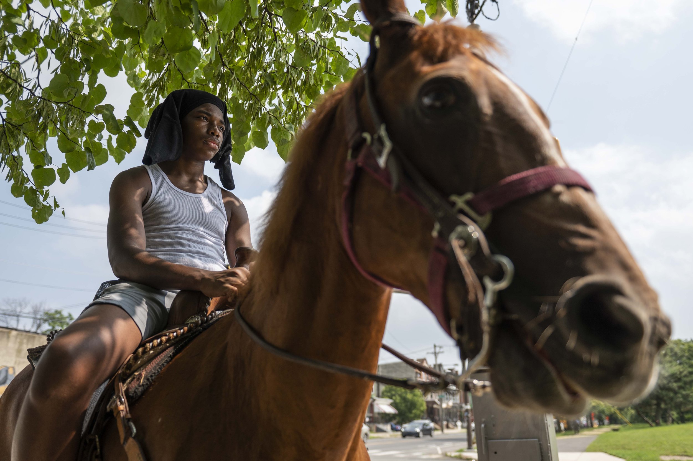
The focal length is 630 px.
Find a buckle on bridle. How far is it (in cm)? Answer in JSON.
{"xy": [384, 147], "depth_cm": 86.7}
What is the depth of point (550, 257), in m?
0.731
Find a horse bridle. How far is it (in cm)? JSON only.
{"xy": [445, 231], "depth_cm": 78.5}
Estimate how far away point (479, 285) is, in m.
0.754
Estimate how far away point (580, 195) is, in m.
0.759
